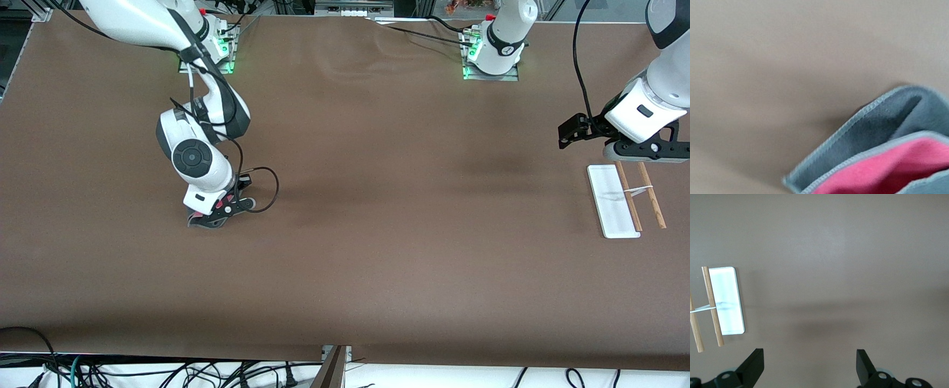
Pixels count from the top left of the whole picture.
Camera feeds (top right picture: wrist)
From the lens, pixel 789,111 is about 25.3 cm away.
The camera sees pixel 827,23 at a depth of 23.7 cm.
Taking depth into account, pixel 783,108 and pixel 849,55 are 7.1 cm apart.
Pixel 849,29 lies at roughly 23.9 cm from the camera.
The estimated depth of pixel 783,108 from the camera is 25.2 cm.
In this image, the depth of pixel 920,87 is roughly 25.4 cm.
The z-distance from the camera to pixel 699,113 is 24.7 cm.
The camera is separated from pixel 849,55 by 24.5 cm.
